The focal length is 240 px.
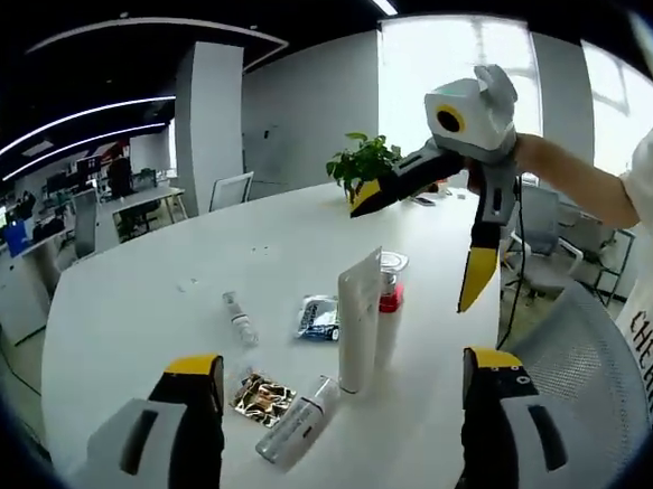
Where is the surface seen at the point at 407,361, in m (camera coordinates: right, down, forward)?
(0.110, 0.163, 0.286)

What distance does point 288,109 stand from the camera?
2893mm

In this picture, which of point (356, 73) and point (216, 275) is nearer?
point (216, 275)

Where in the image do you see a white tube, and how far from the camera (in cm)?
[361, 319], 17.7 cm

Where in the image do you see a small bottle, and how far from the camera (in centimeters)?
[240, 319], 34.0 centimeters

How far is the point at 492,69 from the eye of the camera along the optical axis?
0.379ft

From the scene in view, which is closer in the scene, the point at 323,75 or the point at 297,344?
the point at 297,344

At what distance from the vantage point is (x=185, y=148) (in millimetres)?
2315

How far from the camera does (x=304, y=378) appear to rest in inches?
10.64

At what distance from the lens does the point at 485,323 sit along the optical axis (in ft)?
1.079

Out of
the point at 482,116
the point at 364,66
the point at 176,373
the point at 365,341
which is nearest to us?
the point at 176,373

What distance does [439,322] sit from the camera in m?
0.351

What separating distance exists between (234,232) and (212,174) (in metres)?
2.227

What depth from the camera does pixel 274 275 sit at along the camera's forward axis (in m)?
0.515

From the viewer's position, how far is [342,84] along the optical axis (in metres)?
2.387

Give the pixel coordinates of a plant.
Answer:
[362,162]

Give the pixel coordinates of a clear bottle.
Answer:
(297, 423)

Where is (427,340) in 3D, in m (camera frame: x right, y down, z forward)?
(0.153, 0.148, 0.318)

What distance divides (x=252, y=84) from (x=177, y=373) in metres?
4.203

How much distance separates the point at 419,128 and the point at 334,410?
8.422 ft

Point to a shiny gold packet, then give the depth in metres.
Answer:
(263,396), 0.238 metres

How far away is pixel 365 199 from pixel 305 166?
9.818 ft

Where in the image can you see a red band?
[391,301]
